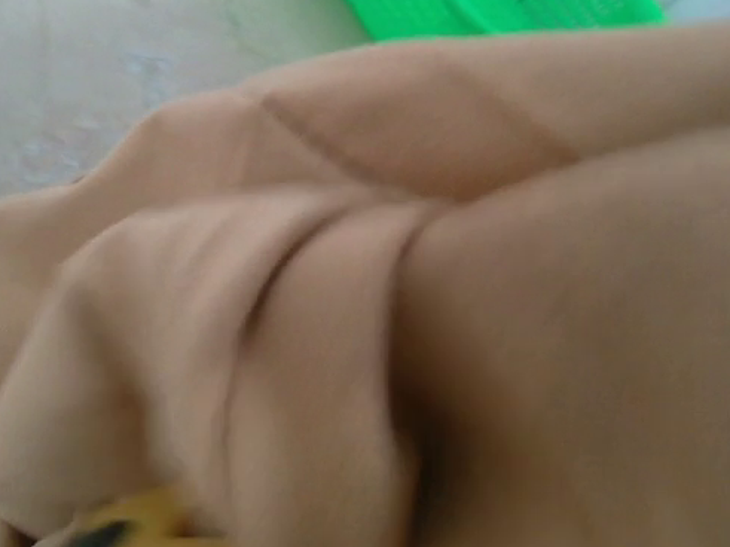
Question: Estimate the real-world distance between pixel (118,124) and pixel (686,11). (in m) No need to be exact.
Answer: Roughly 0.51 meters

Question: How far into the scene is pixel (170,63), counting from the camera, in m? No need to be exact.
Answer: Roughly 0.33 meters

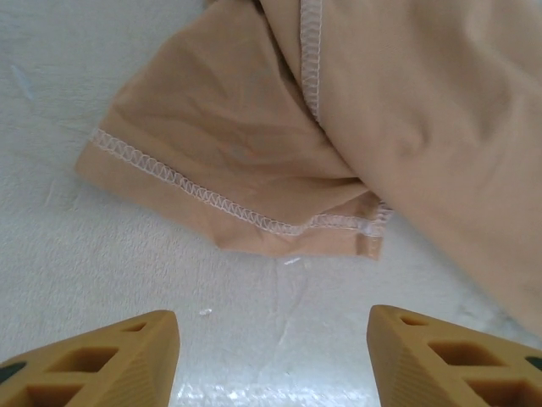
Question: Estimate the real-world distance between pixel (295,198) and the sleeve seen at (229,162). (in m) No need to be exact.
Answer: Roughly 0.03 meters

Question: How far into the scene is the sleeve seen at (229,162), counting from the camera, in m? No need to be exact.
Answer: Roughly 0.13 meters

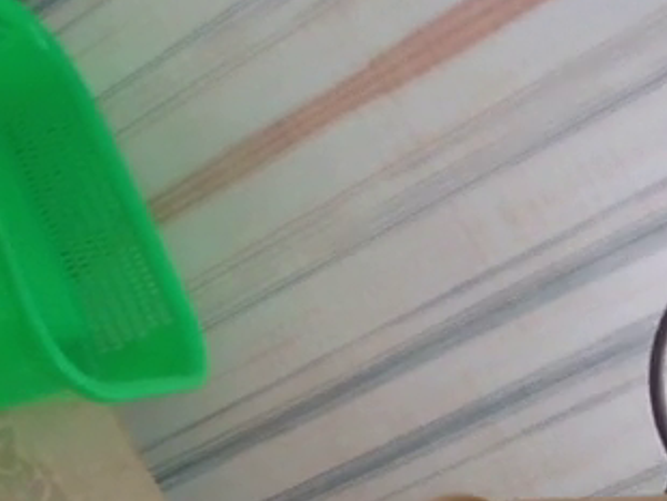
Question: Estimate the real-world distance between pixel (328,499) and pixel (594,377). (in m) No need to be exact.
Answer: Roughly 0.26 meters

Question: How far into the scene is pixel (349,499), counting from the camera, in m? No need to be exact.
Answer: Roughly 0.78 meters

